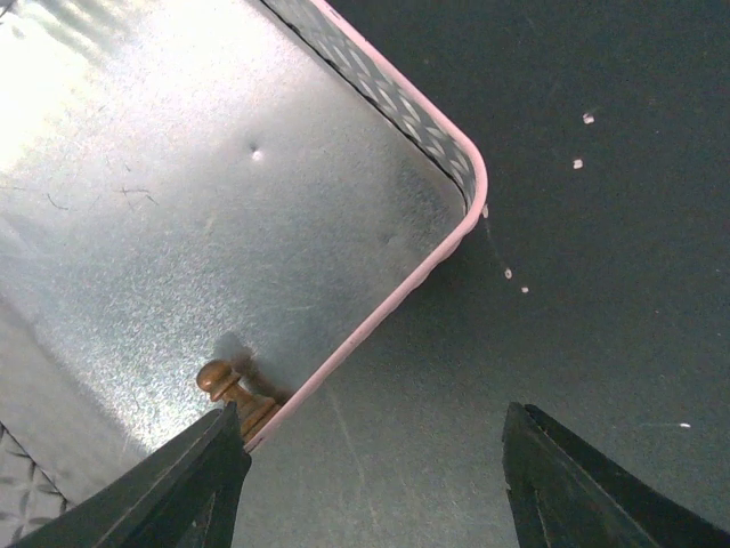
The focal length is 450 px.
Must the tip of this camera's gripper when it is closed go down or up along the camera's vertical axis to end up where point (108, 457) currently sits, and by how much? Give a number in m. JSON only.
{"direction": "down", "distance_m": 0.030}

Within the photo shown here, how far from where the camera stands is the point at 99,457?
0.155 meters

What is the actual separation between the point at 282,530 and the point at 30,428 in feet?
0.322

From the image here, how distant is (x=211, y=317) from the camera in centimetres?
14.8

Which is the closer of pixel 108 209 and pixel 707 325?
pixel 707 325

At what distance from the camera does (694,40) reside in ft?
0.423

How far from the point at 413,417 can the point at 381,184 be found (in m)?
0.074

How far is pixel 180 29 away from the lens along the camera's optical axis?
0.494 ft

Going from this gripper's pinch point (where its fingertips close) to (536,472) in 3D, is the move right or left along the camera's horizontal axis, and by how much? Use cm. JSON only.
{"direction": "right", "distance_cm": 2.8}

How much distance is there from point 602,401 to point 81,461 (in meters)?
0.175

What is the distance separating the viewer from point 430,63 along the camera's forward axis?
0.140 meters

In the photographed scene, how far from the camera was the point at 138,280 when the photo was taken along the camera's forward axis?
0.152 meters

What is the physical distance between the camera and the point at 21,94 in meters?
0.160

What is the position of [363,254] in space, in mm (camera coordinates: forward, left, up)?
(142, -1, 7)

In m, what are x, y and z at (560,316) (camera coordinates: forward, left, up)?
(0.134, -0.060, -0.013)

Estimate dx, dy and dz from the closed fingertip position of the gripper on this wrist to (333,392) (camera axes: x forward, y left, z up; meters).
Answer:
(0.048, 0.011, -0.004)

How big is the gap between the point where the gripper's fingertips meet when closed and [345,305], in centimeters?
5.3

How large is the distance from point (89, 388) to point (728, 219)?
211mm

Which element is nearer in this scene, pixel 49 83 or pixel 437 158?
pixel 437 158

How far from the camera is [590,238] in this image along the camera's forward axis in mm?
133

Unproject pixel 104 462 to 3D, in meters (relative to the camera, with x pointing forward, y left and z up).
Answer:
(0.155, 0.090, -0.066)

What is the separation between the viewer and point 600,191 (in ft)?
0.435

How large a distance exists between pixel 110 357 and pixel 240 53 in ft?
0.370

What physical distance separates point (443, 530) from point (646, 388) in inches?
2.96
